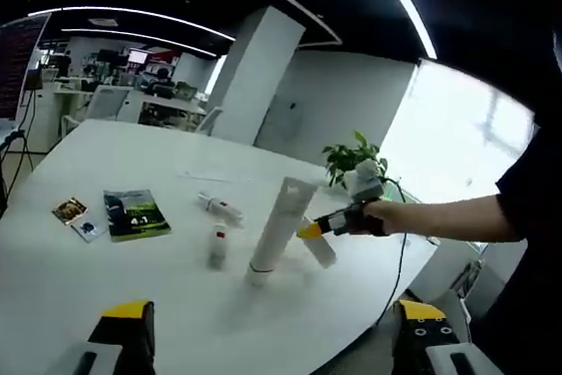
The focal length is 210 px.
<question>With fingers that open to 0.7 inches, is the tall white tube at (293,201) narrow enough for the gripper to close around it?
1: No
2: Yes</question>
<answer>1</answer>
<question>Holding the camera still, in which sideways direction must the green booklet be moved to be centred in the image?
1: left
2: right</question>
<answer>2</answer>
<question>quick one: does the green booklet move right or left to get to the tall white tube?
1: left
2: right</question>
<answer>2</answer>
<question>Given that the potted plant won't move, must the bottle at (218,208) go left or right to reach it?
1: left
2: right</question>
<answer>2</answer>
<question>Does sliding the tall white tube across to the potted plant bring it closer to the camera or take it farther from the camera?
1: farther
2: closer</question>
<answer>1</answer>
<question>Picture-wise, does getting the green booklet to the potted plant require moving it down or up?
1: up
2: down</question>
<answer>1</answer>
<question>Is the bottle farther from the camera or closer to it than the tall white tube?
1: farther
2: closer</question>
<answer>1</answer>
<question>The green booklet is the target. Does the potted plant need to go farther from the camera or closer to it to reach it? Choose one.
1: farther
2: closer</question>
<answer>2</answer>
